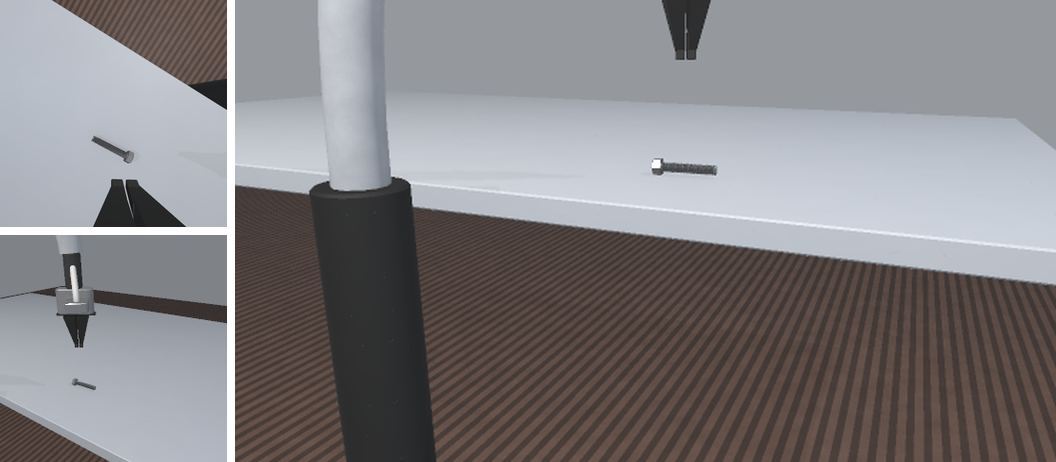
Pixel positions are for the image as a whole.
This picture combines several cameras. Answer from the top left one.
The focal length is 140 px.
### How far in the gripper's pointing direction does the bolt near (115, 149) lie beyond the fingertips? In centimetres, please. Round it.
12 cm or so.

